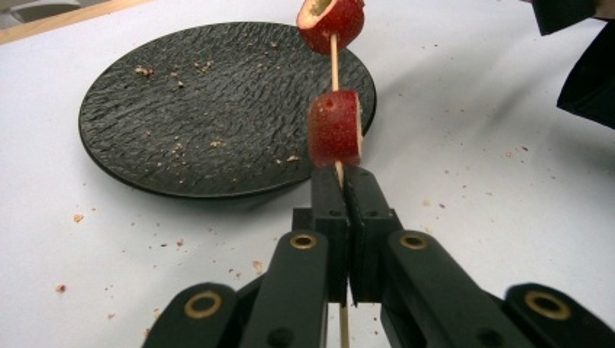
The z-distance from the camera to the spot at (x=139, y=222) is 18 centimeters.
The z-distance from the camera to the spot at (x=412, y=180) is 21 centimeters.
The z-distance from the camera to the spot at (x=160, y=183) is 17 centimeters.
The z-distance from the camera to the spot at (x=525, y=231) is 18 centimeters.
The z-distance from the camera to the spot at (x=388, y=186) is 20 centimeters.
